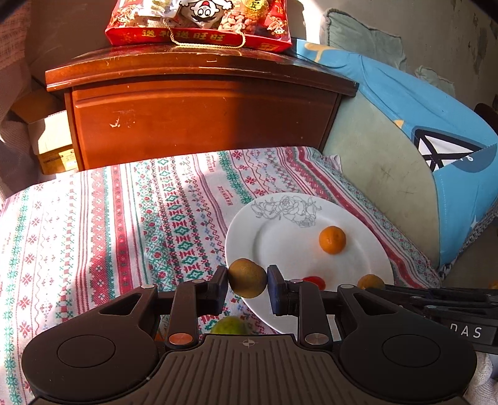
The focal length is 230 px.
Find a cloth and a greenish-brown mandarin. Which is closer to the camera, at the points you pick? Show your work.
Cloth: pixel (93, 234), depth ~ 21.7 cm
Greenish-brown mandarin: pixel (247, 277), depth ~ 14.0 cm
Comparison: 14.0 < 21.7
Closer: greenish-brown mandarin
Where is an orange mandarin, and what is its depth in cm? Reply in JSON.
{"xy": [332, 239], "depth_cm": 24.5}
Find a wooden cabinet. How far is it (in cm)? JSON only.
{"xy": [199, 109], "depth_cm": 29.8}
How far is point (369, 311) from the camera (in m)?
0.078
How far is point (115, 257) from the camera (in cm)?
20.4
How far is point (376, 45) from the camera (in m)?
0.522
